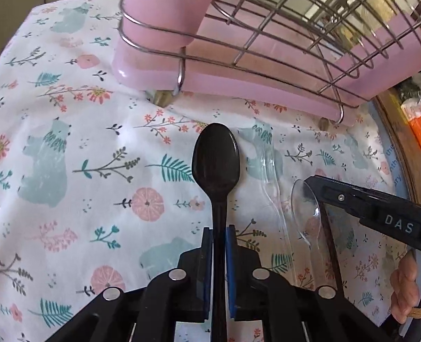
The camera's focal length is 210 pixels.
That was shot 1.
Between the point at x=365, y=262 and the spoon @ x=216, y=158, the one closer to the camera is the spoon @ x=216, y=158.
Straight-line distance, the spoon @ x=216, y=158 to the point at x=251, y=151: 0.036 metres.
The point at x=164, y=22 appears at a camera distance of 0.105 metres.
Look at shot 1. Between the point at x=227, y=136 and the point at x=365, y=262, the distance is 0.210 metres.
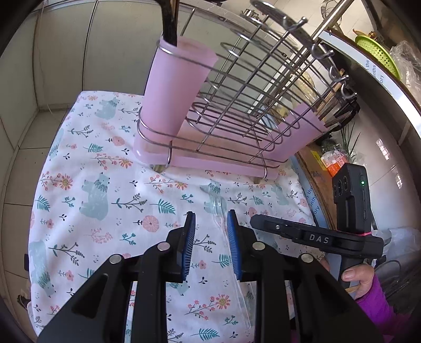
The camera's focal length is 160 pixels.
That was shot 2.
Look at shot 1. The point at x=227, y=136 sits 0.156 metres from the camera.
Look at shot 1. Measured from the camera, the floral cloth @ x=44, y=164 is 0.112 metres away.
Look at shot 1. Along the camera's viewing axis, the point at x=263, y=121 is 0.190 metres out.
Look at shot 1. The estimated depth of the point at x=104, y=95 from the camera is 0.142 metres.
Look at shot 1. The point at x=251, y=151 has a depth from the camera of 0.170 metres.
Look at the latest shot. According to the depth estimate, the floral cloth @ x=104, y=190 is 0.173 metres from the camera.
